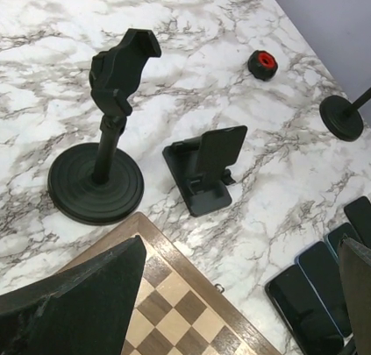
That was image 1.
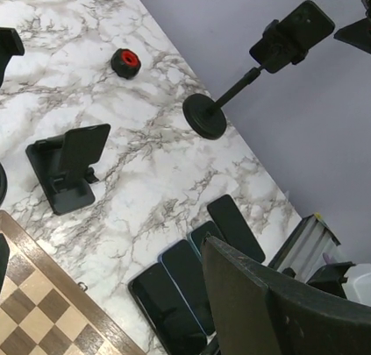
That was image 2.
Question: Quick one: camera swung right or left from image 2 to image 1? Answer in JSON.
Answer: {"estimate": "left"}

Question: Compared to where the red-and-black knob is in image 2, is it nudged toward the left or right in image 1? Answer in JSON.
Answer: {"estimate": "right"}

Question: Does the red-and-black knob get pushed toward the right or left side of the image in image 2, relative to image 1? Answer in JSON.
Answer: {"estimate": "left"}

